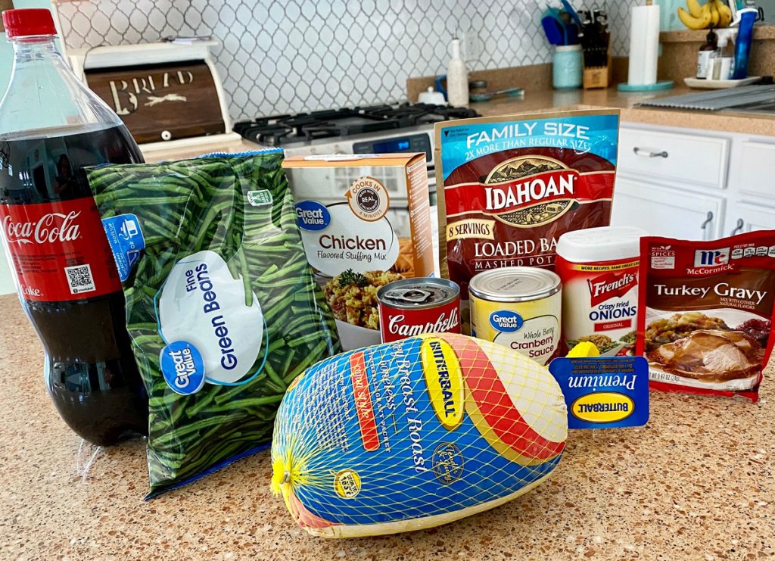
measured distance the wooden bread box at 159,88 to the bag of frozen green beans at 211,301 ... 1.512 metres.
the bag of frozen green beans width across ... 0.159 metres.
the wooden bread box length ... 0.404 metres.
